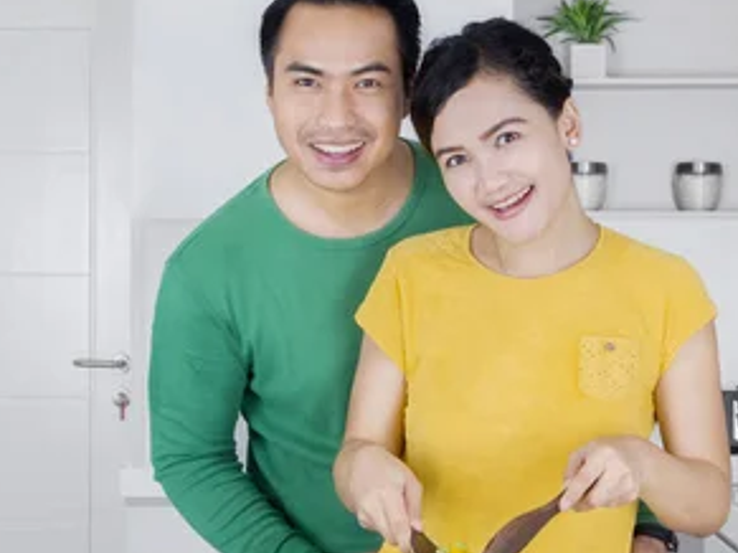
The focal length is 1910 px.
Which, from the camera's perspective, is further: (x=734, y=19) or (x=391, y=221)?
(x=734, y=19)

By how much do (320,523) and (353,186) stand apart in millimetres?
439

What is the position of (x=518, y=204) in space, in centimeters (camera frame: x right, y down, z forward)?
(17, -8, 214)

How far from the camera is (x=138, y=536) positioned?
4799mm

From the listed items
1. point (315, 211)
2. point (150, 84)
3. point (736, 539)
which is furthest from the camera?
point (150, 84)

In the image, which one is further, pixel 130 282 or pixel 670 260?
pixel 130 282

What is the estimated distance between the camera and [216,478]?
2.41m

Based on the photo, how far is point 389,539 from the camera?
6.64 ft

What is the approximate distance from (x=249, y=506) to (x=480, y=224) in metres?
0.45

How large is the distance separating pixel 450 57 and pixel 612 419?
45 cm

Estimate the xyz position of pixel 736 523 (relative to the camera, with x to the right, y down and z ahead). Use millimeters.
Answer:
(683, 459, 3515)

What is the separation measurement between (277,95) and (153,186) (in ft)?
8.58

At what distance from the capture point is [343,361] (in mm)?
2399

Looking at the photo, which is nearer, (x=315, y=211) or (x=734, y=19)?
(x=315, y=211)

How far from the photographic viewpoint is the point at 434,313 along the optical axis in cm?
222

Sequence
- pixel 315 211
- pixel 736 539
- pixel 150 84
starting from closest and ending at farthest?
pixel 315 211 < pixel 736 539 < pixel 150 84

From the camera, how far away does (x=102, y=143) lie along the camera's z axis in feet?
17.8

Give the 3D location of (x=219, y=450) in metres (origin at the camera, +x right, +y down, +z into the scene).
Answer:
(-0.19, 0.22, 2.44)

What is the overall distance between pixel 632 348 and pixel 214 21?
2.96 meters

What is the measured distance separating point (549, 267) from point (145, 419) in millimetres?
3028

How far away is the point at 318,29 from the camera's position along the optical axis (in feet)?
7.63

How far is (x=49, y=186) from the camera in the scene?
5445 mm

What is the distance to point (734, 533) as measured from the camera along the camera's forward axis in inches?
139
